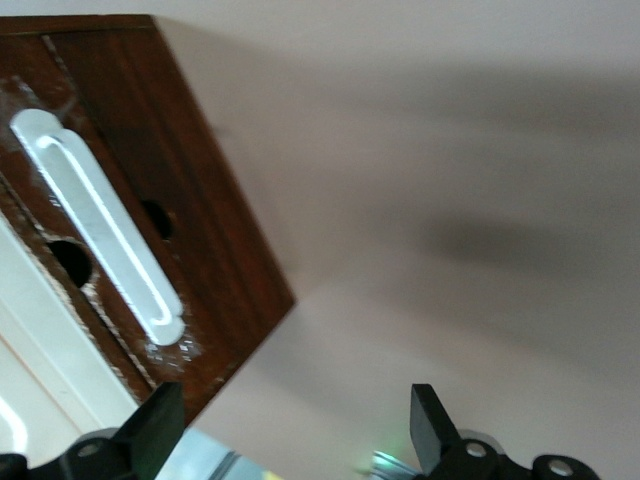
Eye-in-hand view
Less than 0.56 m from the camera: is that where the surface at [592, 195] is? yes
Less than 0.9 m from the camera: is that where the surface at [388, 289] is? yes
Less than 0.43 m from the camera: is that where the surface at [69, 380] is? yes
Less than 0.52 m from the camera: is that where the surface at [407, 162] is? yes
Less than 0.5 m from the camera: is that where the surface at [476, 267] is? yes
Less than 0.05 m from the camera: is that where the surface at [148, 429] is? no
